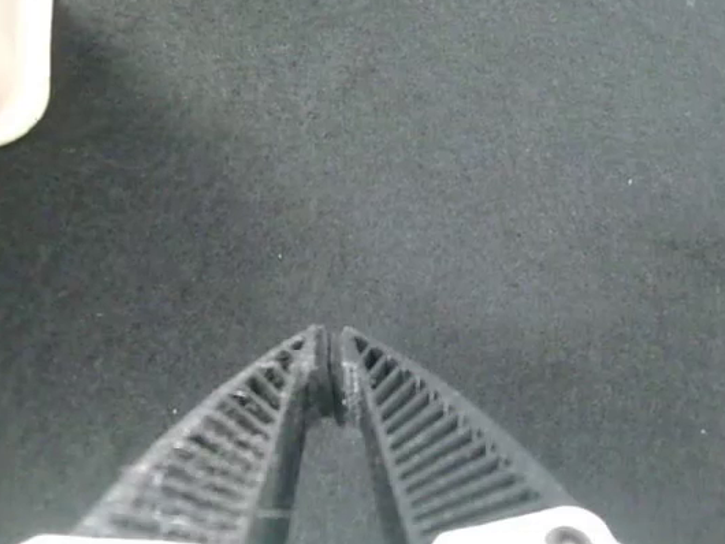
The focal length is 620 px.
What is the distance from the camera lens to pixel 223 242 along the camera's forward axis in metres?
0.188

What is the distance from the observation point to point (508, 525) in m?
0.082

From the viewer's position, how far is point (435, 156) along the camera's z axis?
0.674 feet

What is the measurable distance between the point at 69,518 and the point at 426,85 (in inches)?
6.61

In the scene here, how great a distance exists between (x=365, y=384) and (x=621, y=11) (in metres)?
0.193

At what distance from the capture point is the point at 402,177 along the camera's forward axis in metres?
0.202

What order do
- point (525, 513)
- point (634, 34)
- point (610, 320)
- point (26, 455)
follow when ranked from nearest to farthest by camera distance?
point (525, 513), point (26, 455), point (610, 320), point (634, 34)

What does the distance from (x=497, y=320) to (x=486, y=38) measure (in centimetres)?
10.3

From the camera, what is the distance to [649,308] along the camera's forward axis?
199 millimetres

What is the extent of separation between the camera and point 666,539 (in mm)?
178

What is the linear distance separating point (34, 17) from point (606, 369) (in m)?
0.208

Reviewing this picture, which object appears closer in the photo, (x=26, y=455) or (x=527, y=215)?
(x=26, y=455)

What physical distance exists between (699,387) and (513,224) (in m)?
0.077

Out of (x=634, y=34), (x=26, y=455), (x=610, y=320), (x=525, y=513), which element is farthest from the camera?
(x=634, y=34)

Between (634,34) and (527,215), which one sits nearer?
(527,215)

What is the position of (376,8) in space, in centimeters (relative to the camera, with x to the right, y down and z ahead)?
(0.5, -9.3, 21.9)

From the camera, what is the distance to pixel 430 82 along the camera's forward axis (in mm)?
213

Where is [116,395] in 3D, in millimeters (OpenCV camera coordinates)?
(-67, 34, 172)

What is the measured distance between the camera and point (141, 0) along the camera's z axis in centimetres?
20.8

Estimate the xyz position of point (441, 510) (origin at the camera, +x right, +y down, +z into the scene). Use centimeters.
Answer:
(1.1, 3.4, 8.9)

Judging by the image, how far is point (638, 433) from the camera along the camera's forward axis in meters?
0.187

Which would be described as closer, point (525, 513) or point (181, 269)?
point (525, 513)
